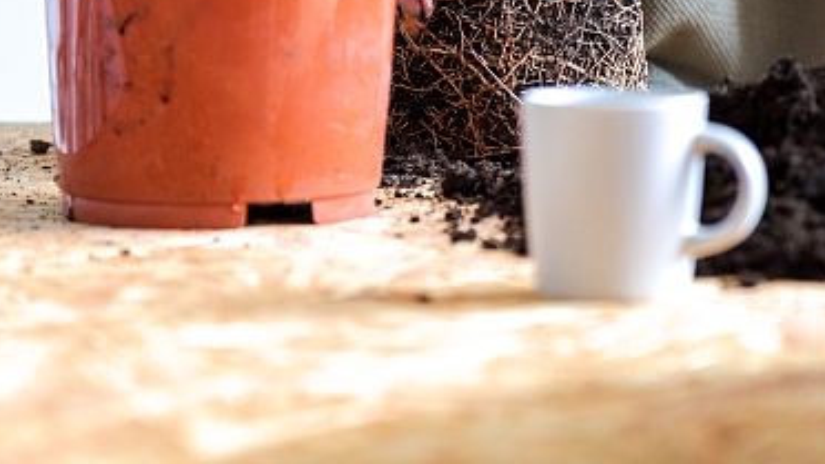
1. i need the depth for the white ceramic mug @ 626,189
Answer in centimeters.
It's roughly 109.8 cm from the lens.
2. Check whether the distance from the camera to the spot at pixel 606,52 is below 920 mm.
no
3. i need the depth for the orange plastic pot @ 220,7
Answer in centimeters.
Approximately 124.6 cm.
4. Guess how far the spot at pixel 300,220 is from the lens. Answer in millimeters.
Depth: 1284 mm.
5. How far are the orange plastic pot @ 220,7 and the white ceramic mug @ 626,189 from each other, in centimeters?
Around 24.0 cm, point to point.
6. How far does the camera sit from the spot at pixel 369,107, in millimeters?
Roughly 1295 mm from the viewpoint.
